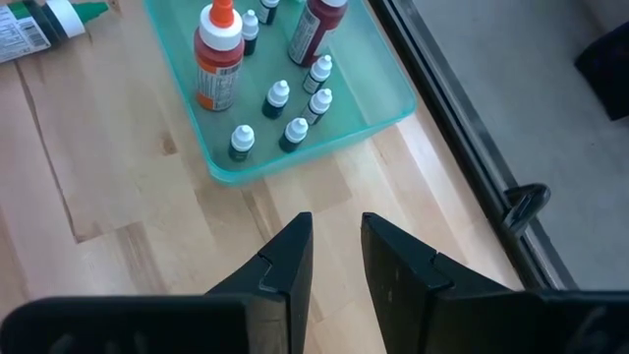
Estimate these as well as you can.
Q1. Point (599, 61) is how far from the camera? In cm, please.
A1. I'd say 195.9 centimetres.

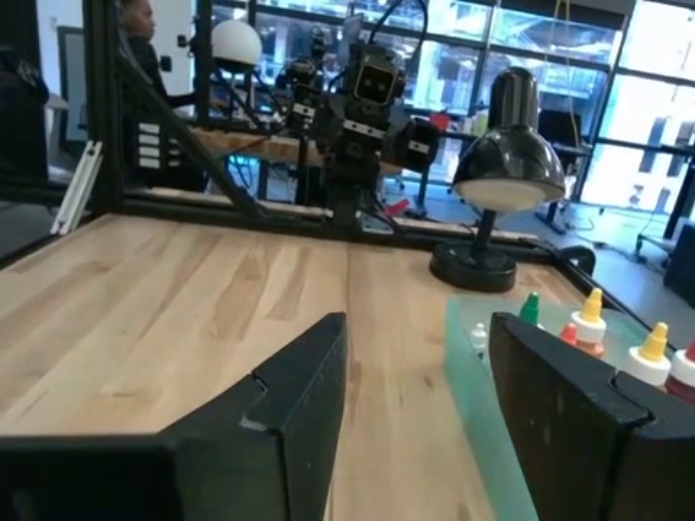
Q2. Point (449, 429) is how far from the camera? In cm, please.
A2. I'd say 36.4 centimetres.

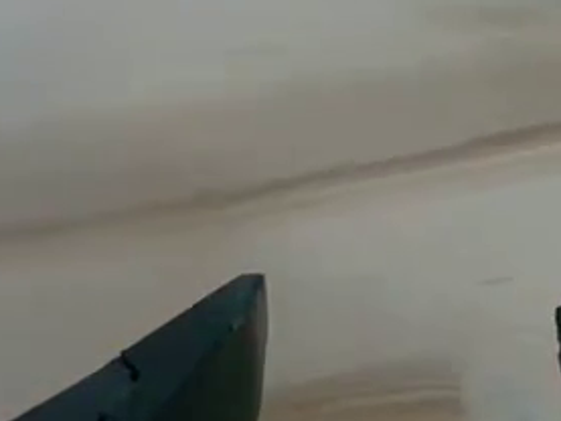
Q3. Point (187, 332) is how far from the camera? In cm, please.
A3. I'd say 8.4 centimetres.

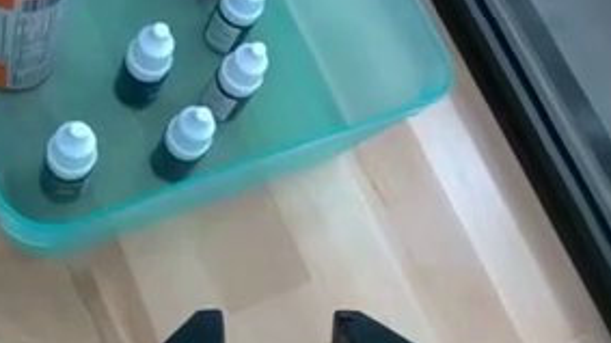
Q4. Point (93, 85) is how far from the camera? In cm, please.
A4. I'd say 29.9 centimetres.

